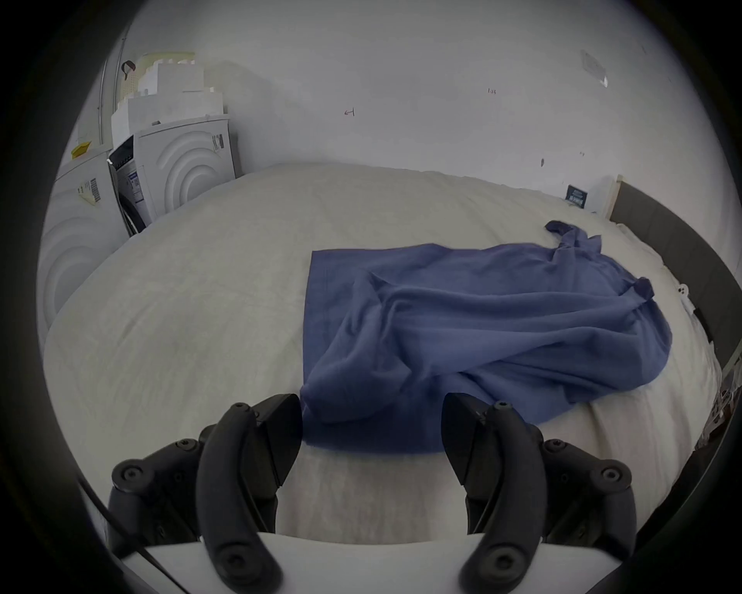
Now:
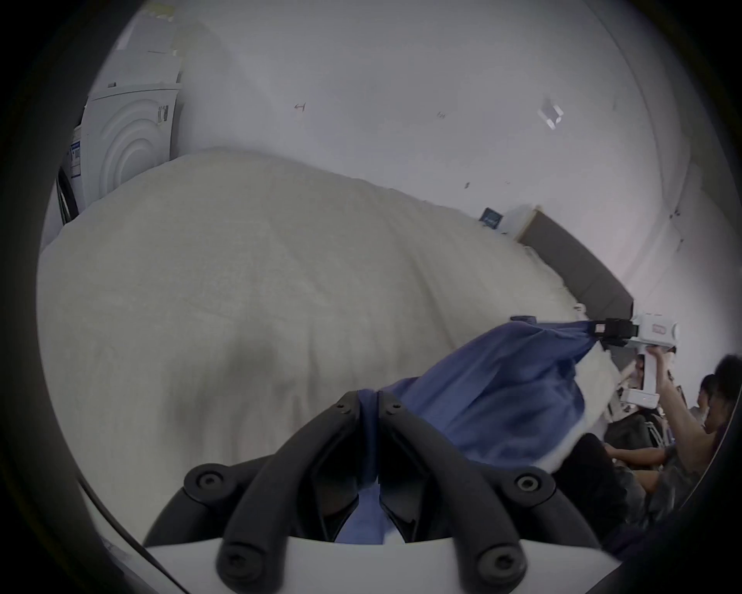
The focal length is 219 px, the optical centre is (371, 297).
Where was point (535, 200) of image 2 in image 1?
[615, 169]
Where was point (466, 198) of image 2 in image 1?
[545, 177]
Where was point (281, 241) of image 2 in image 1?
[328, 223]
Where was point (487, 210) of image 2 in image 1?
[570, 188]
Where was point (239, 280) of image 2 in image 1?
[271, 261]
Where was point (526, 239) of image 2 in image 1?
[615, 216]
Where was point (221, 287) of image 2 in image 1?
[251, 269]
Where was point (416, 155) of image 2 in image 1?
[481, 137]
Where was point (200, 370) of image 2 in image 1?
[201, 351]
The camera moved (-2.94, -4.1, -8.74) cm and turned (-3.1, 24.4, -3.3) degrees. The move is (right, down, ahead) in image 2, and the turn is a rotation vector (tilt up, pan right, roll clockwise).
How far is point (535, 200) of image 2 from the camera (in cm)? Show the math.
In image 1: (615, 169)
Lens distortion: too large to triangulate
Depth: about 120.5 cm
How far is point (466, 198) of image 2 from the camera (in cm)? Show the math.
In image 1: (545, 177)
Lens distortion: too large to triangulate
Depth: about 116.7 cm
